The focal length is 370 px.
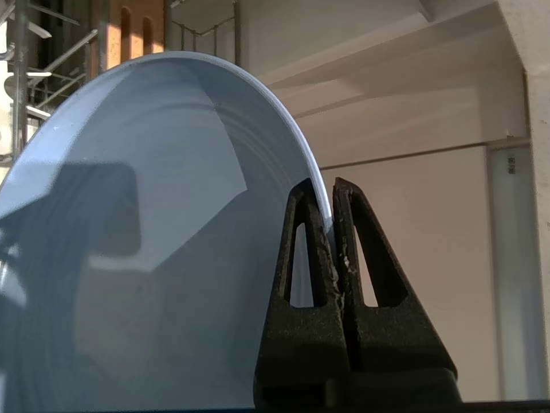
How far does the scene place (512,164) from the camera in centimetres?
31.0

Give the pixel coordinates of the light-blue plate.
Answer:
(122, 229)

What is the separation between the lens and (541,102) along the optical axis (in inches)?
10.42

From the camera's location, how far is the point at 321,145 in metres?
0.424

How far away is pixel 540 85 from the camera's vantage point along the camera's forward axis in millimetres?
265

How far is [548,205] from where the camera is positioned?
0.258 m

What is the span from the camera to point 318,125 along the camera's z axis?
1.387 ft
